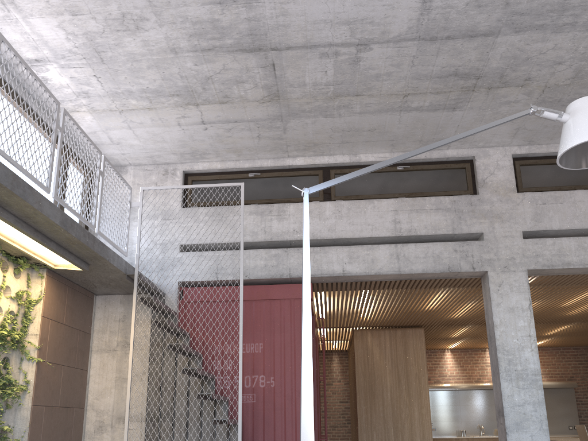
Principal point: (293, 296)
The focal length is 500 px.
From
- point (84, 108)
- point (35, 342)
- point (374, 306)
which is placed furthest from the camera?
point (374, 306)

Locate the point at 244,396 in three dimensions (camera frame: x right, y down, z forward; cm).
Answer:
(-67, 136, 683)

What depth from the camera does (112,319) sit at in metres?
7.11

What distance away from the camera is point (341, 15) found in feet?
16.1

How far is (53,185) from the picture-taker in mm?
4633

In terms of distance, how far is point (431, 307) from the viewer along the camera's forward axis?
9.12 m

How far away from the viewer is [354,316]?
9.82 meters

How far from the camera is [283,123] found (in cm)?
668

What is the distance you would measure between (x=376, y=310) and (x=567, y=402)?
25.0ft

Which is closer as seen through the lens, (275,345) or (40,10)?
(40,10)

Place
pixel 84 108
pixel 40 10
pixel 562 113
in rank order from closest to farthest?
pixel 562 113
pixel 40 10
pixel 84 108

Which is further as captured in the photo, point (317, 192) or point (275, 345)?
point (317, 192)

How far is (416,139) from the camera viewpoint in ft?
23.3

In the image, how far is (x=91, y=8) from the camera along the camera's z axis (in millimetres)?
4789

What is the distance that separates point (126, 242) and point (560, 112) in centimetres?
485

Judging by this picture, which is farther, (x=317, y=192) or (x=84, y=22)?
(x=317, y=192)

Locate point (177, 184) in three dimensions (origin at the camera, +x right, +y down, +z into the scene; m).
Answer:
(-1.75, -1.69, 7.56)

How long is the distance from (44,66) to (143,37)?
4.17 feet

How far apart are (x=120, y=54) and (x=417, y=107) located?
11.7 ft

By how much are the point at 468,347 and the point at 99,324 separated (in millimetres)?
10309

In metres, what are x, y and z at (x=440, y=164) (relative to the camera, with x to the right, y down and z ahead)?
(2.15, -1.94, 7.40)

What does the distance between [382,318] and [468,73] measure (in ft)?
17.2

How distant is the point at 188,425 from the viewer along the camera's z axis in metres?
6.68
